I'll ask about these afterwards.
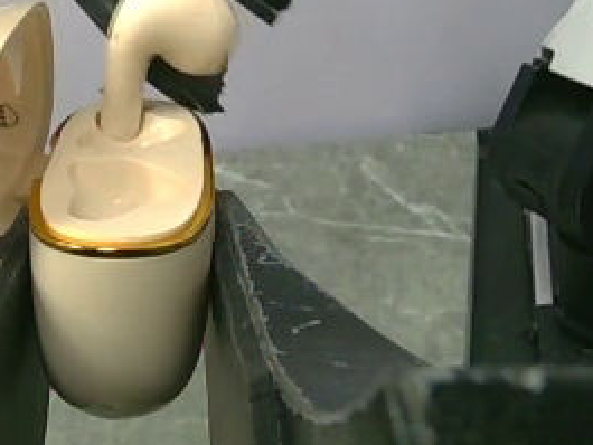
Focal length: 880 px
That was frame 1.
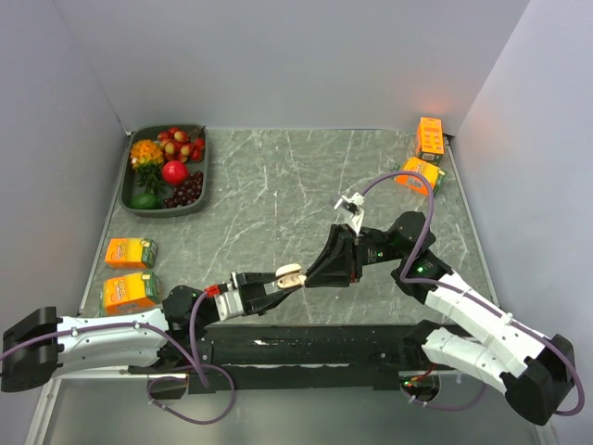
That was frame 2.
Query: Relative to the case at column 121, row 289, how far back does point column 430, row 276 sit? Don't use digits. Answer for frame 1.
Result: Nineteen inches
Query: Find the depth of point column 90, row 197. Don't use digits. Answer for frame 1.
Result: Four inches
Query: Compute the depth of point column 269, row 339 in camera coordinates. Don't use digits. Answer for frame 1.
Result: Three inches
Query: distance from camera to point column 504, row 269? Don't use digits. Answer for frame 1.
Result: Twenty-three inches
